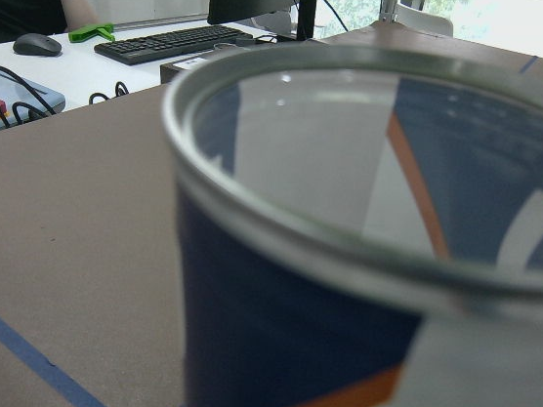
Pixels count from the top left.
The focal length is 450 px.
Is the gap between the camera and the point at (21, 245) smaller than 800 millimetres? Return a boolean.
True

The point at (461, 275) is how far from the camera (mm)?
About 99 millimetres

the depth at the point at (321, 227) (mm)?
About 102 millimetres

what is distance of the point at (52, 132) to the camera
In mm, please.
About 517 millimetres

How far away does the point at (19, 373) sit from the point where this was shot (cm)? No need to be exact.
About 26 centimetres

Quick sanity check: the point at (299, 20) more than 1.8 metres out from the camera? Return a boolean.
False

